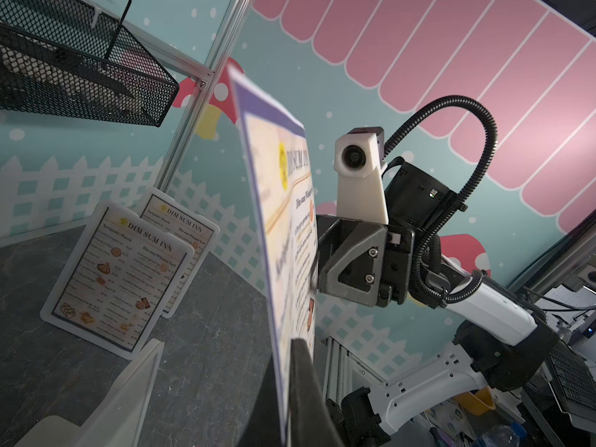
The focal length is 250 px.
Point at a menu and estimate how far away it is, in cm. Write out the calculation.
Position in the image: (111, 292)
Edges: (86, 339), (149, 223)
Apparent size = sqrt((149 - 86)^2 + (339 - 223)^2) = 132 px
Real size: about 22.0 cm
Depth = focal length * real size / apparent size = 250 * 22.0 / 132 = 41.7 cm
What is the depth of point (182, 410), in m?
0.432
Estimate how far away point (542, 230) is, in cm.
61.3
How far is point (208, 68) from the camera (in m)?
0.713
